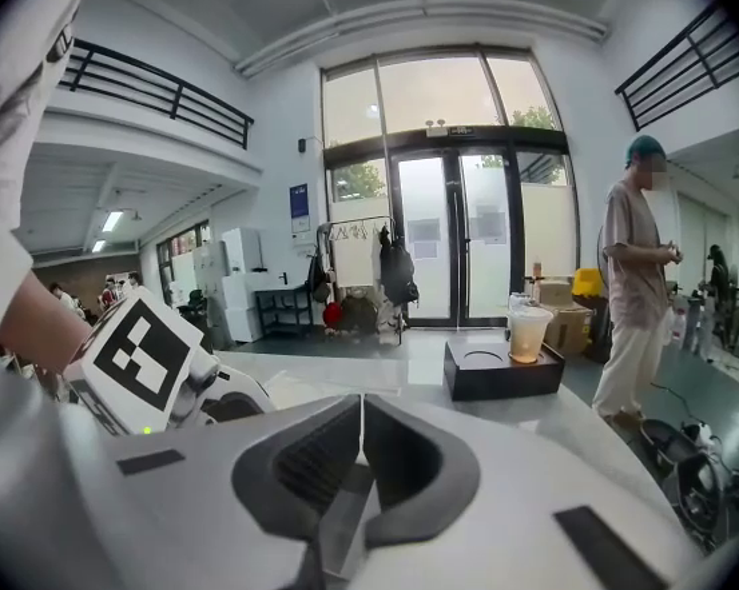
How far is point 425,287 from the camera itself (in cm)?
270.9

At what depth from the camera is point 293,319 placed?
2904 millimetres

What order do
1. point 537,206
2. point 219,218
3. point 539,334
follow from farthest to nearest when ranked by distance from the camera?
point 219,218 → point 537,206 → point 539,334

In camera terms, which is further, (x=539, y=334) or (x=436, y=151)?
(x=436, y=151)

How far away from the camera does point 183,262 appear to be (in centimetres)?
366.7

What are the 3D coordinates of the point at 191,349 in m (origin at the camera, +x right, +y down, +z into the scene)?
(-0.124, 0.038, 0.109)

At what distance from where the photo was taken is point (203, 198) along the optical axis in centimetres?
289.1

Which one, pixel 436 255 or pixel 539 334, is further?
pixel 436 255

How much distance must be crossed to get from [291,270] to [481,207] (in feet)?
9.019

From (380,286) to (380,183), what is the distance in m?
1.444

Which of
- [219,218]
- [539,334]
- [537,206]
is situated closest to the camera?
[539,334]

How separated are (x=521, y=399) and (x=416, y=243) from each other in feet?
8.154

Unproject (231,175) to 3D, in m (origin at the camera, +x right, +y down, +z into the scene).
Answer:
(-1.877, -1.650, 2.172)

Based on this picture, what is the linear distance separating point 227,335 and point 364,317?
89.75 inches

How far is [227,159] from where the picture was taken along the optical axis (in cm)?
205.1

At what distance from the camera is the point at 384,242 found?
2.247 metres

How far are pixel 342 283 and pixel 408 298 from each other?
40.65 inches

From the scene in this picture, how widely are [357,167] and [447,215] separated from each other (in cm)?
142.7

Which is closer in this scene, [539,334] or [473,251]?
[539,334]

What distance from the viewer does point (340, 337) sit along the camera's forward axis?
2754mm

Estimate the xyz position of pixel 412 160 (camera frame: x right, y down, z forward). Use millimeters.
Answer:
(588, -1812, 2390)

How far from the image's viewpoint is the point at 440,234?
99.06 inches

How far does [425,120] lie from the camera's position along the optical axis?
2197 millimetres
